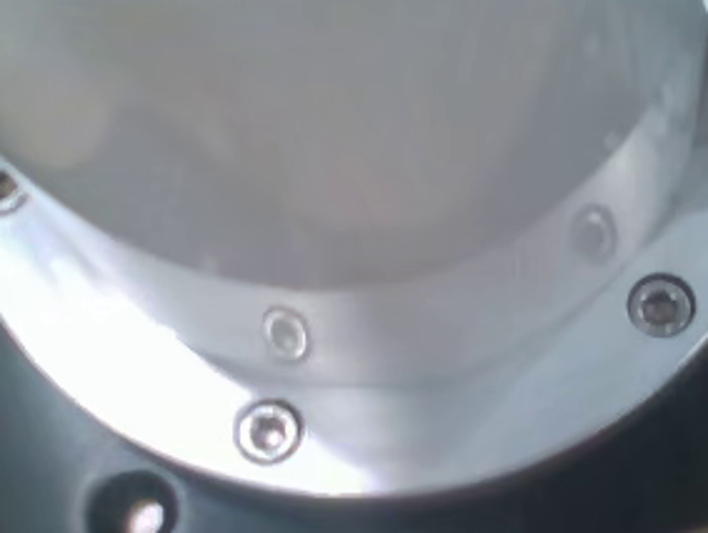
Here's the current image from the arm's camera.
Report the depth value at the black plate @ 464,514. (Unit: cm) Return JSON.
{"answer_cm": 20.3}

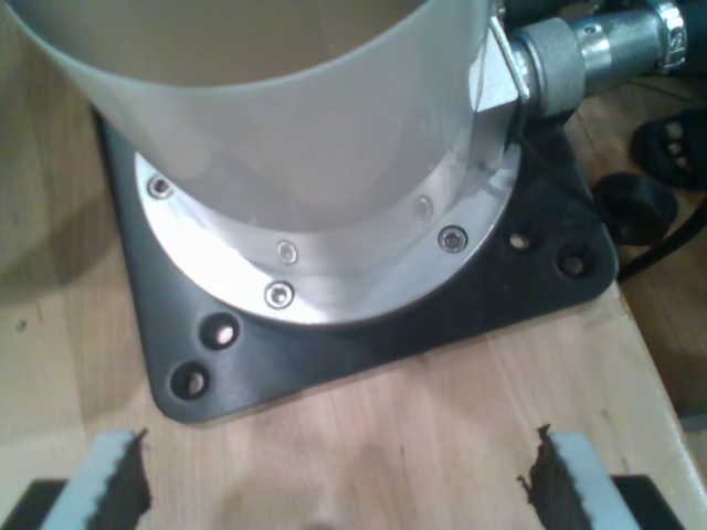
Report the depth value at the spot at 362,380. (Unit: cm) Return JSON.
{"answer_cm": 20.6}

